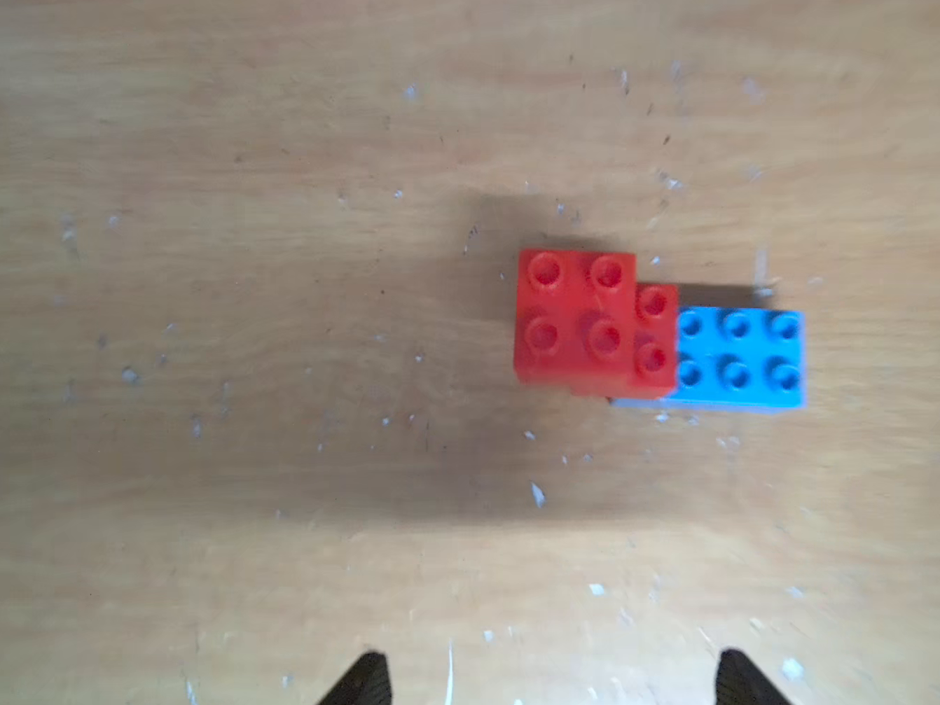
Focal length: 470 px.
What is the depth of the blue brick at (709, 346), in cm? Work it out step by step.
Real span: about 3.3 cm
Endpoints: (708, 408), (711, 307)
Apparent span = sqrt((711 - 708)^2 + (408 - 307)^2) = 101 px
Depth = focal length * real span / apparent span = 470 * 3.3 / 101 = 15.4 cm
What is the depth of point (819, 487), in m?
0.175
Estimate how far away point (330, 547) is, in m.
0.175
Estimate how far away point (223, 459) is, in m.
0.178
